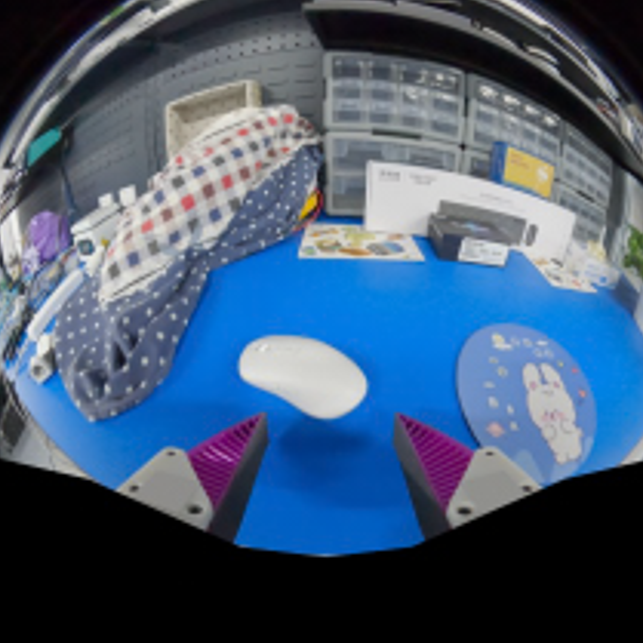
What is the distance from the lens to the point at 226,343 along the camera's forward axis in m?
0.285

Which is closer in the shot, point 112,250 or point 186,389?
point 186,389

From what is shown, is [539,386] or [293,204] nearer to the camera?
[539,386]

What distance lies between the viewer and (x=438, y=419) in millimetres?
211

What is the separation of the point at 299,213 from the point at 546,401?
49.2 centimetres

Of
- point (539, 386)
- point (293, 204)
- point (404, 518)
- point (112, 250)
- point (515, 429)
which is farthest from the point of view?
point (293, 204)

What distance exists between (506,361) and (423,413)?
0.127 metres

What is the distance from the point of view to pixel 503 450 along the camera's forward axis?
173 mm

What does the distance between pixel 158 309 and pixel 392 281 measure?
31.6 centimetres

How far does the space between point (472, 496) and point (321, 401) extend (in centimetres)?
16.0

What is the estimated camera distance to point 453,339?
0.283 m

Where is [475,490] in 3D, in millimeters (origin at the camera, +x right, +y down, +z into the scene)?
(53, 60, 68)

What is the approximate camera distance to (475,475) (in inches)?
3.03

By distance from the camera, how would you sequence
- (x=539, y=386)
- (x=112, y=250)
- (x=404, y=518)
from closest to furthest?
(x=404, y=518) → (x=539, y=386) → (x=112, y=250)

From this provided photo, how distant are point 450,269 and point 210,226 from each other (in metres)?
0.386

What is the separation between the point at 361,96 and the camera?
37.4 centimetres

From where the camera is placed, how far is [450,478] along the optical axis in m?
0.081

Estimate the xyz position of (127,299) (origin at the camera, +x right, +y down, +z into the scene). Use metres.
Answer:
(-0.253, -0.026, 0.283)

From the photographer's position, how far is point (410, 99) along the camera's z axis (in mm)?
362

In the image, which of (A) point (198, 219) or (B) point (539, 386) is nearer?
(B) point (539, 386)

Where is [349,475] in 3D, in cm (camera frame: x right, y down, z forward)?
(2.0, 11.7, 17.9)

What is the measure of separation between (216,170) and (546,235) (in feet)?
2.234

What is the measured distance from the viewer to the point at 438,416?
21.3cm
